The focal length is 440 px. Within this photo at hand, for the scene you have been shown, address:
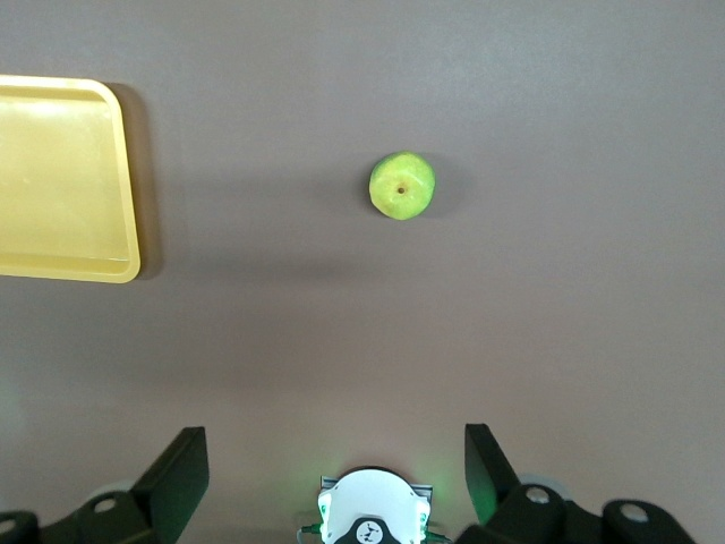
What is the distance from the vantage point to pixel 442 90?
1.697 ft

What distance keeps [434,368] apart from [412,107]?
0.365 meters

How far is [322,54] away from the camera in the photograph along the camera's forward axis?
0.517m

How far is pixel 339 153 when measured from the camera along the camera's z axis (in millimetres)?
554

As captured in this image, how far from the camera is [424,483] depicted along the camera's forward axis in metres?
0.724

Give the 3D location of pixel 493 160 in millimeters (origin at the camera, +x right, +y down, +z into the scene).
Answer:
(158, -140, 539)

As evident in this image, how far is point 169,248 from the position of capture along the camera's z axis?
2.039 ft

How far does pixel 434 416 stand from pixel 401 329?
6.21 inches

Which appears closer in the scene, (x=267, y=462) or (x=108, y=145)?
(x=108, y=145)

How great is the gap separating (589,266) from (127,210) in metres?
0.614

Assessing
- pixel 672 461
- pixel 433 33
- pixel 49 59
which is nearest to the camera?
pixel 433 33

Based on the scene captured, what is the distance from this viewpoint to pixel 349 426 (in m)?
0.698

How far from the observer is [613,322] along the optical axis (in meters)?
0.596

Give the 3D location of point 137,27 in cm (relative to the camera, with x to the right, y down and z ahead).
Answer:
(-27.6, -29.8, 52.6)

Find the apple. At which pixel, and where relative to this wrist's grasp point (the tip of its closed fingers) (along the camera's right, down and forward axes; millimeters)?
(401, 185), offset (52, -160, 332)

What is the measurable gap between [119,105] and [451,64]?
1.329ft

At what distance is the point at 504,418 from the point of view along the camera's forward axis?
2.183ft

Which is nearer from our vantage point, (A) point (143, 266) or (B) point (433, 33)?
(B) point (433, 33)
